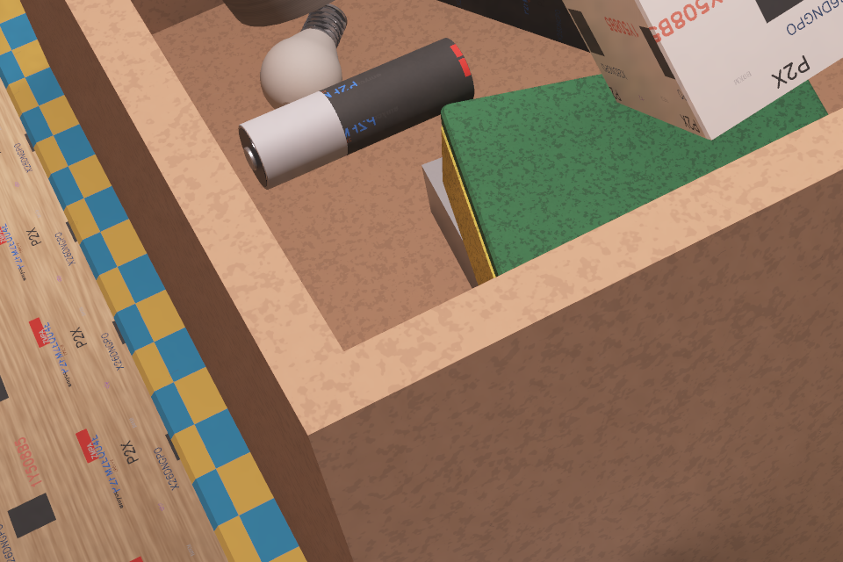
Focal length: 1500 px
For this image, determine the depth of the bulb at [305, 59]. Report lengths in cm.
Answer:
59.9 centimeters
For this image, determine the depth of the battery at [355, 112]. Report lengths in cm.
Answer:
44.2 centimeters
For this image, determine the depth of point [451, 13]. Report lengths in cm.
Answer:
65.2 centimeters
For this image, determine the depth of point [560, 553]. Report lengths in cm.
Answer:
33.2 centimeters
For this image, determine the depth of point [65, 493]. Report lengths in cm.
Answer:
151.5 centimeters
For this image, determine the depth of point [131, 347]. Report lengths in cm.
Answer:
56.4 centimeters
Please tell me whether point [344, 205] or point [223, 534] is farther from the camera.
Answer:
point [344, 205]
